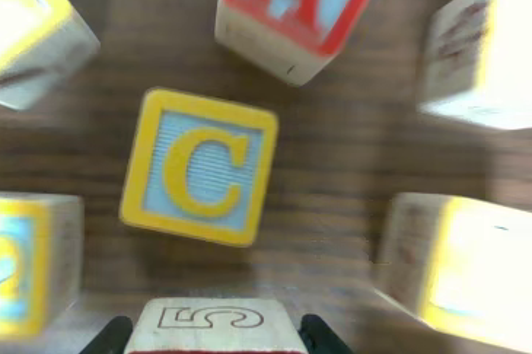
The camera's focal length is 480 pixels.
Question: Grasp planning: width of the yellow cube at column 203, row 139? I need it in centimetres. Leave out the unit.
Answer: 3.0

